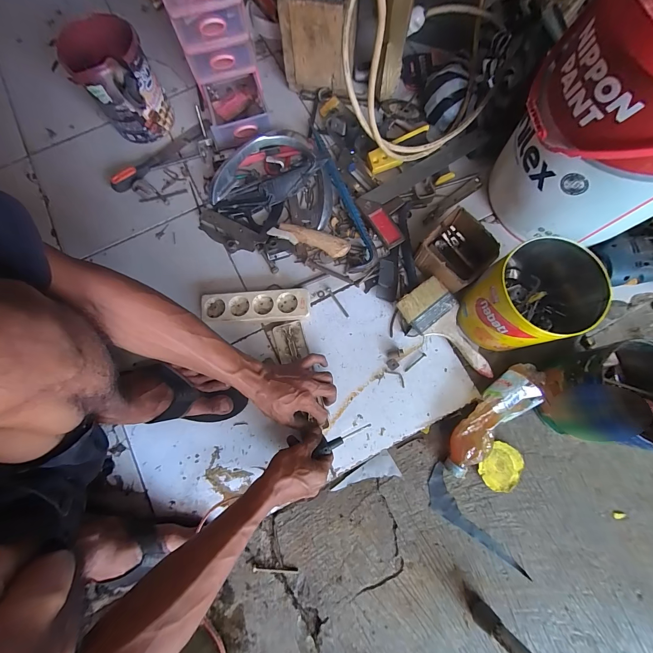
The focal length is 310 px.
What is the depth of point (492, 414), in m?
0.496
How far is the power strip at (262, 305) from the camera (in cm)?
58.0
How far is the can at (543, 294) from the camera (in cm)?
51.1
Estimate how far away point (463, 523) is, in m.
0.513
